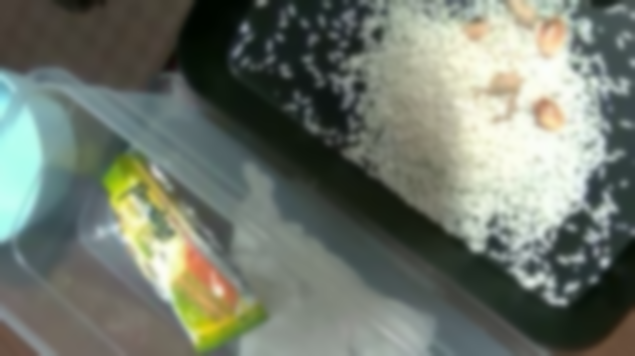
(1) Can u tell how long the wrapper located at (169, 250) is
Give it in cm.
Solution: 13.3
